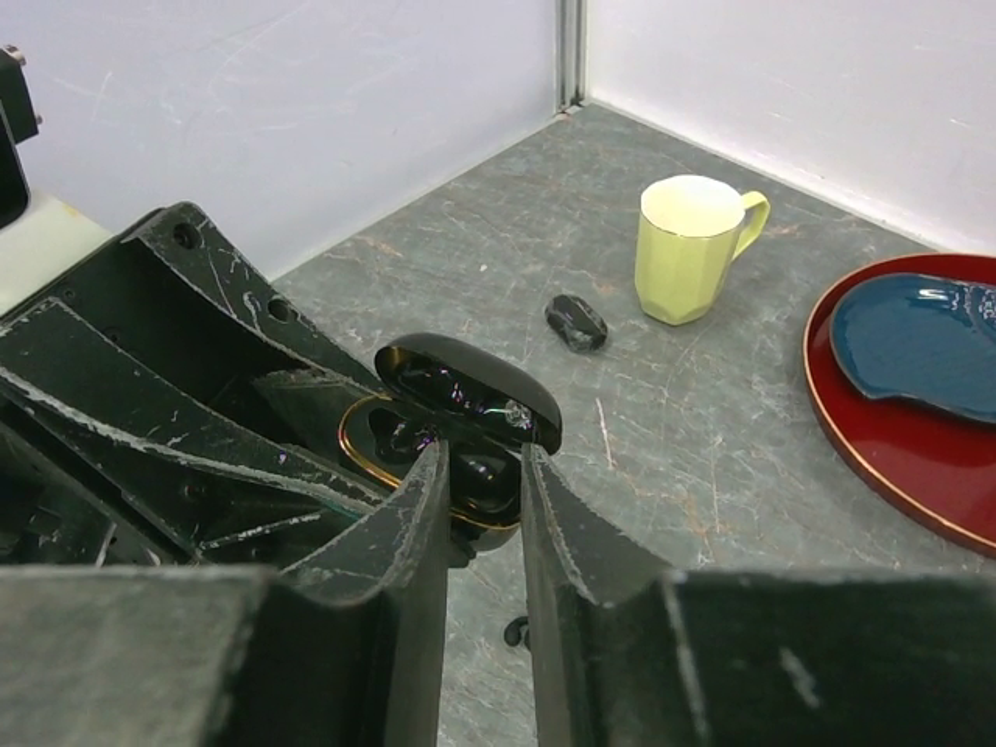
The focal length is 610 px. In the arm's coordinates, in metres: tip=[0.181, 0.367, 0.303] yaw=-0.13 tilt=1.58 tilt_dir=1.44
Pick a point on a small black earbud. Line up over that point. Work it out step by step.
Small black earbud: at (486, 478)
Spot straight below the gripper: (489, 469)
Error right in the picture ≈ -0.001 m
Error up in the picture ≈ -0.002 m
Picture right, in the arm's axes = (cos(yaw), sin(yaw)) = (cos(-0.13), sin(-0.13)) = (0.992, -0.130)
Picture up, in the arm's axes = (-sin(yaw), cos(yaw)) = (0.130, 0.992)
Move = error right · picture right + error up · picture up = -0.001 · (0.992, -0.130) + (-0.002) · (0.130, 0.992) = (-0.001, -0.002) m
New position = tip + move = (0.181, 0.367) + (-0.001, -0.002) = (0.180, 0.365) m
Distance to move = √((-0.001)² + (-0.002)²) = 0.002 m
Lined up already (within 0.02 m)? 0.002 < 0.02, so yes
